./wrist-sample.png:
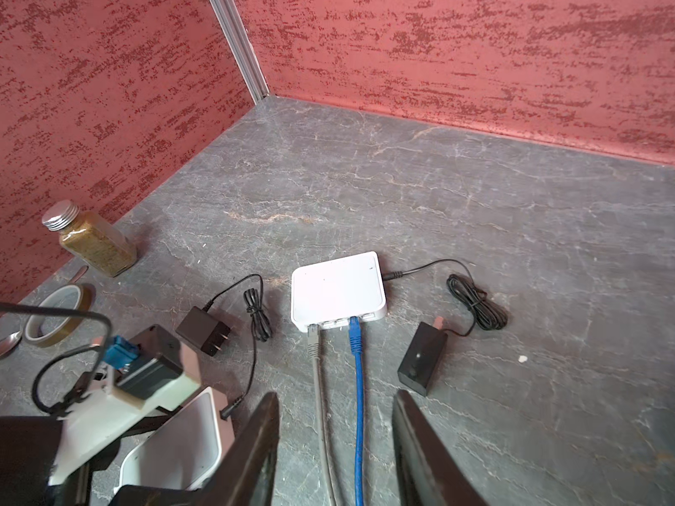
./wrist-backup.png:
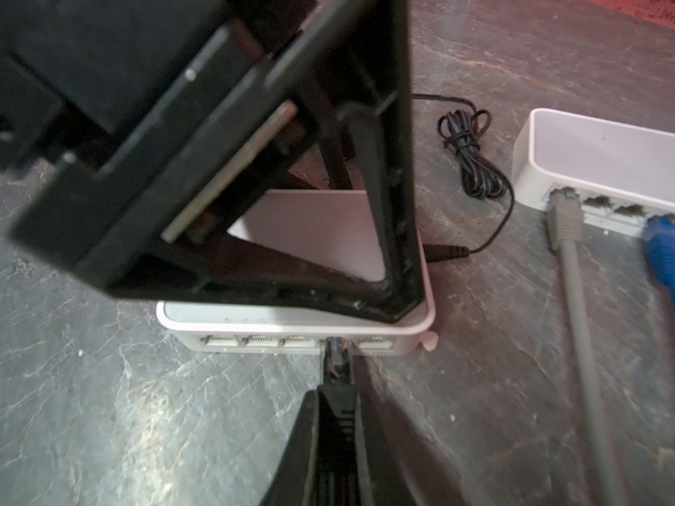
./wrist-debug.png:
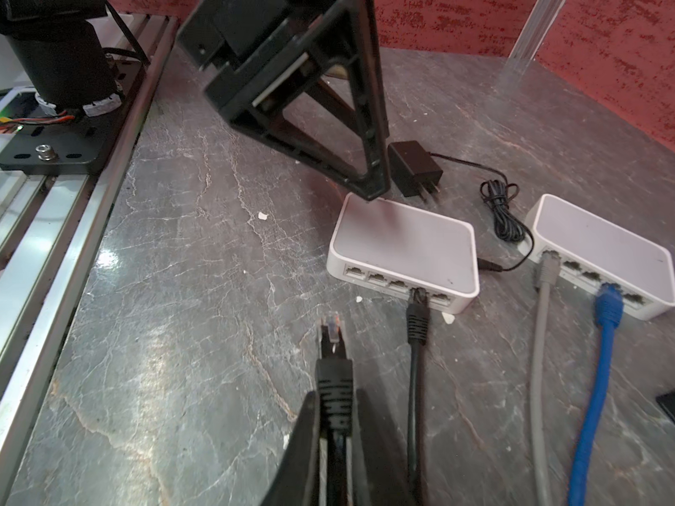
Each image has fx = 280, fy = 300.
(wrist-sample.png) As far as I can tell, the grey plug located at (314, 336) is 0.30 metres from the camera.
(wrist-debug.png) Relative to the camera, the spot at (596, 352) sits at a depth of 0.20 metres.
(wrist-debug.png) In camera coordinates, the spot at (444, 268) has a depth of 0.20 metres.
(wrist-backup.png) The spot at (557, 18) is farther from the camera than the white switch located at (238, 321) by 0.26 metres.
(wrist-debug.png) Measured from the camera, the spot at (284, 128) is 0.13 metres away.
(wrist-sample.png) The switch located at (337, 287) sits 0.32 metres from the camera.
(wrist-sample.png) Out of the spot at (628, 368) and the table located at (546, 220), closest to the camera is the spot at (628, 368).
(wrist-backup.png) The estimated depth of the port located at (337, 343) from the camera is 0.10 metres.
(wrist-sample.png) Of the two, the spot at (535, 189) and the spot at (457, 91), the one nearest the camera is the spot at (535, 189).
